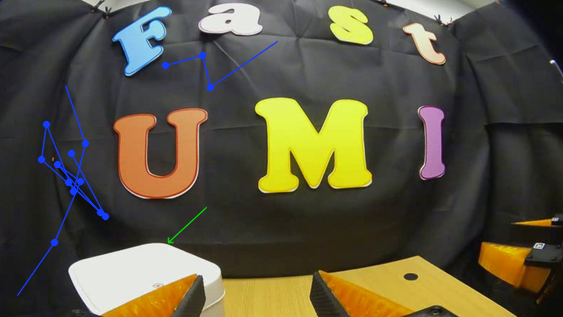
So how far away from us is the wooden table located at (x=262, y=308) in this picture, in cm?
47.5 cm.
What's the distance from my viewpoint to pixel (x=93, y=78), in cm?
Roughly 58.0 cm.
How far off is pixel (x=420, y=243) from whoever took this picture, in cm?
Its depth is about 69.1 cm.
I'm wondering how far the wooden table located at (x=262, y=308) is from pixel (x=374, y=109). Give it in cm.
I'd say 75.2 cm.
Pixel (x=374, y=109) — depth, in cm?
It's roughly 67.7 cm from the lens.
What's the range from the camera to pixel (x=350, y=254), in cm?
Maybe 65.1 cm.
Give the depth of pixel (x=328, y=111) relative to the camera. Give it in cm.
Approximately 65.0 cm.
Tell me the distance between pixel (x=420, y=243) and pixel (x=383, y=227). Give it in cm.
Straight line: 23.0 cm.
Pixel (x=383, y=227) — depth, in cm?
Around 65.4 cm.
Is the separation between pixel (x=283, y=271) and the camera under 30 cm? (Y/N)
N
